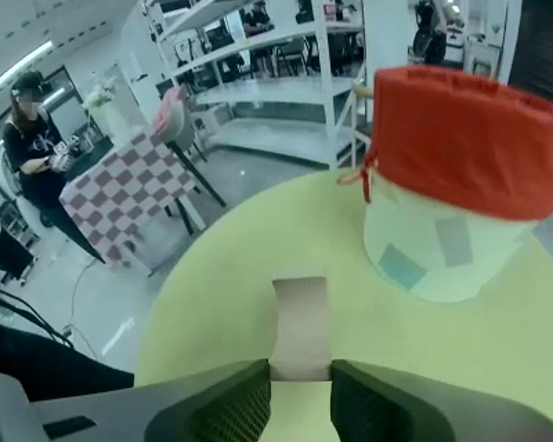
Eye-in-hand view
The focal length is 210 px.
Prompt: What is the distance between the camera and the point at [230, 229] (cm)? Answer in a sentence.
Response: It's roughly 31.9 cm from the lens.

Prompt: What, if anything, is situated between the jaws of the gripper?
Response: A pinkish-beige rectangular object

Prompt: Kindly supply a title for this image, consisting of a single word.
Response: Gripping

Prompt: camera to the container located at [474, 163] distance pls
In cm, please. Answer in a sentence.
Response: That's 8.3 cm.

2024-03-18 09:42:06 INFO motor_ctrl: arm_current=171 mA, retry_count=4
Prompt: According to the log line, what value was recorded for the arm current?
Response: 171 mA

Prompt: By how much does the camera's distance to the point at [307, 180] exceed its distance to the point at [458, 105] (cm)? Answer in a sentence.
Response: The point at [307, 180] sits 29.2 cm further back.

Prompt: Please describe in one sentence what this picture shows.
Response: A gripper holds a pinkish-beige rectangular object over a yellow round table beside a pale container with a red fabric top, while a person stands near a checkered cloth and white shelves are visible in the background.

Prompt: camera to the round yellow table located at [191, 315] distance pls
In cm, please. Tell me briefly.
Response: Depth: 22.5 cm.

